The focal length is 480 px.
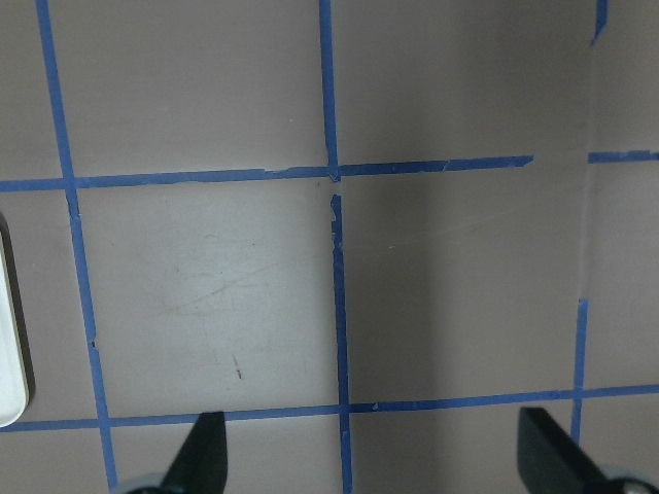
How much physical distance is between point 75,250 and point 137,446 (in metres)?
0.207

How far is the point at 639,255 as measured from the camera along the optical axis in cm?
46.5

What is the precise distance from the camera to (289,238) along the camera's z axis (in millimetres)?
449

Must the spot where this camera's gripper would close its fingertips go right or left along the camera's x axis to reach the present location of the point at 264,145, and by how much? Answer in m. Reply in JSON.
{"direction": "left", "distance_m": 0.074}

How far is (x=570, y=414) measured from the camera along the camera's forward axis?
1.625ft

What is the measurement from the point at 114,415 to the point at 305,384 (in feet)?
0.634

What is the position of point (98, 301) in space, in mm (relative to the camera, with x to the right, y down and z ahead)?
(-223, 50, 454)

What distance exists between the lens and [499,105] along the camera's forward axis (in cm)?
43.2

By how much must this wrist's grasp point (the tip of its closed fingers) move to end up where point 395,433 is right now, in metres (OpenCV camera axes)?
(0.053, 0.133, 0.333)

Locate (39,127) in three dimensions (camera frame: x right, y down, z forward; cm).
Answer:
(-25.9, -10.8, 42.2)

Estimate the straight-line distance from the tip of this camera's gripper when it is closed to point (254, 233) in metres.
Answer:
0.308

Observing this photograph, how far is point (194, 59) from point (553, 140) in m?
0.332

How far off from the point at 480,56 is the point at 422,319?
24.9cm

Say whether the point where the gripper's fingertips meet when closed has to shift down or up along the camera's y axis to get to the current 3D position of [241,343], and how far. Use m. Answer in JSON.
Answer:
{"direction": "down", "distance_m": 0.035}

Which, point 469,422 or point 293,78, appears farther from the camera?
point 469,422

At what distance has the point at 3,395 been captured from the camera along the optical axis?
466mm

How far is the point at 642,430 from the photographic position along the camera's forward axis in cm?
50.3

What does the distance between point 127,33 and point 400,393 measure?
1.376ft

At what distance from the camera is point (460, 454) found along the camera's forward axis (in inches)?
19.70

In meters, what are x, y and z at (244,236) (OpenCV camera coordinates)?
(-0.082, -0.012, 0.448)

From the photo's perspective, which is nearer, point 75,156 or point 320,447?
point 75,156

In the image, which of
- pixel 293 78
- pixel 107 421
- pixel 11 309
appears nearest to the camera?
pixel 293 78

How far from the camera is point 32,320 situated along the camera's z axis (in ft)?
1.496

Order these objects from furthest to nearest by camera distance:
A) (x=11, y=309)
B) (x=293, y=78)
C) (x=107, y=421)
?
(x=107, y=421)
(x=11, y=309)
(x=293, y=78)

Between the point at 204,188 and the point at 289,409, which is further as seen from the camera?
the point at 289,409

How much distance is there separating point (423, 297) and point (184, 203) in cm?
24.3

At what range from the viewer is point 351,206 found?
1.462 feet
